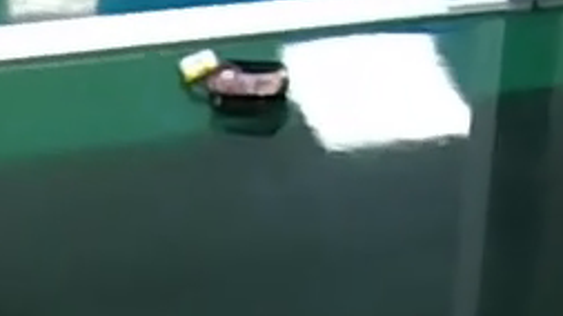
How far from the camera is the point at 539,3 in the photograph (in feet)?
2.503

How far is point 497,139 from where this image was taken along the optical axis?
0.811m

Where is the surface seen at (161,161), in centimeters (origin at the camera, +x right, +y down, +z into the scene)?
(-9.6, 0.2, 102.1)

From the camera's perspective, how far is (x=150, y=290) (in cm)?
103.5

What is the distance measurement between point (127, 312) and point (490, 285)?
1.067 ft

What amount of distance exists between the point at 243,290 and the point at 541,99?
1.072 ft

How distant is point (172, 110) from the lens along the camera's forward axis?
0.658 metres

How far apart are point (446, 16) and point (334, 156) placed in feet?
0.818

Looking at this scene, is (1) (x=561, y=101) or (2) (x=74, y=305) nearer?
(1) (x=561, y=101)

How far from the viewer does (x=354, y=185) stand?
974mm

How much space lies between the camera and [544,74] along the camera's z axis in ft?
2.601

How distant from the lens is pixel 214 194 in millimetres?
1015

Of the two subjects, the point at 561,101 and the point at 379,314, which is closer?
the point at 561,101

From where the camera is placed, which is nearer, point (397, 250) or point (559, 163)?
point (559, 163)

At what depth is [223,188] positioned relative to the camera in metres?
1.014

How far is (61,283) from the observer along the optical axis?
1046 mm

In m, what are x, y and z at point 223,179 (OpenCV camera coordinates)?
(-0.046, 0.017, 1.012)

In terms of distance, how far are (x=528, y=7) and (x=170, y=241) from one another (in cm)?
39.4

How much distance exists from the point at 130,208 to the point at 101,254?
4.5 cm

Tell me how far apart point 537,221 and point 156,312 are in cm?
34.6

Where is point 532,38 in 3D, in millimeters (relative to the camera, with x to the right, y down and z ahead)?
(158, -75, 779)
